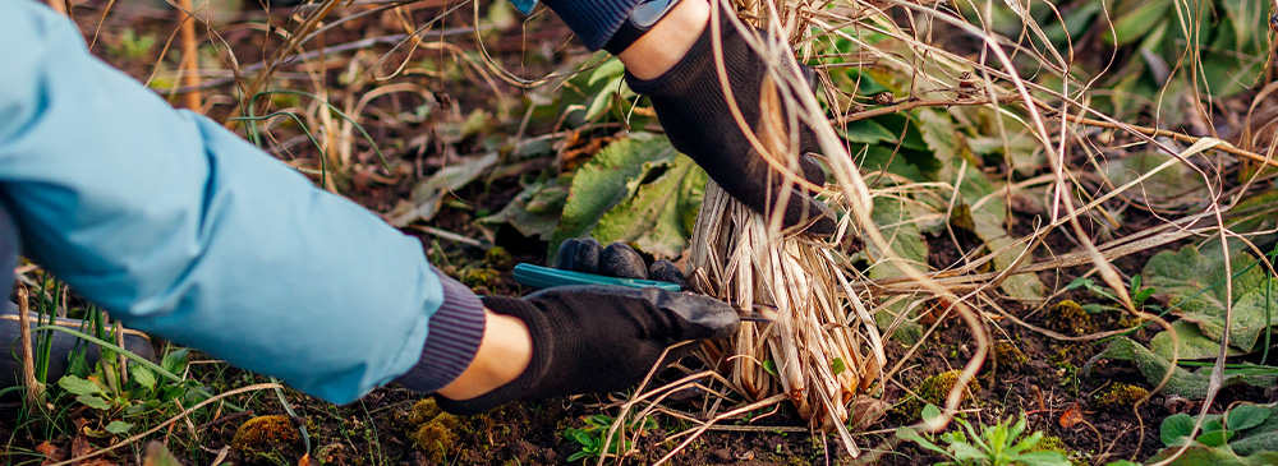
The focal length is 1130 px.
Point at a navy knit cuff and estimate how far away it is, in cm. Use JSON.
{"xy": [447, 338], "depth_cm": 63.5}
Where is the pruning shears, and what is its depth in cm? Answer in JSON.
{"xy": [594, 278], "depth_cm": 78.3}
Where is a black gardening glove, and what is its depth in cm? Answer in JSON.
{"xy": [600, 337], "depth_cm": 69.5}
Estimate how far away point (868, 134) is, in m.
0.957
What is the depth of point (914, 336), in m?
0.839
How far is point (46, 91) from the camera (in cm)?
50.4
